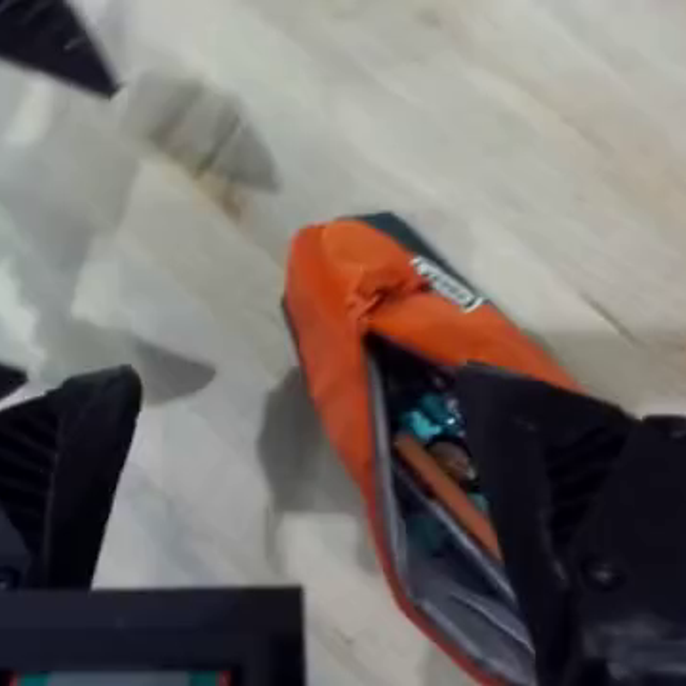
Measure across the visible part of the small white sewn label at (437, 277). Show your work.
Real span ~ 3.6 cm
Endpoints: (412, 260), (475, 305)
Span in the image = sqrt((475 - 412)**2 + (305 - 260)**2) = 77 px
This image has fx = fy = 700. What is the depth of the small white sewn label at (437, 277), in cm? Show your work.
Distance = focal length * real span / span in the image = 700 * 3.6 / 77 = 32.7 cm
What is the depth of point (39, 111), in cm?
41.5
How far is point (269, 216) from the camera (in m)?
0.38
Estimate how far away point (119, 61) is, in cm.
40.4
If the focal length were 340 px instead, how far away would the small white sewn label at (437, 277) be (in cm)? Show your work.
Distance = focal length * real span / span in the image = 340 * 3.6 / 77 = 15.9 cm
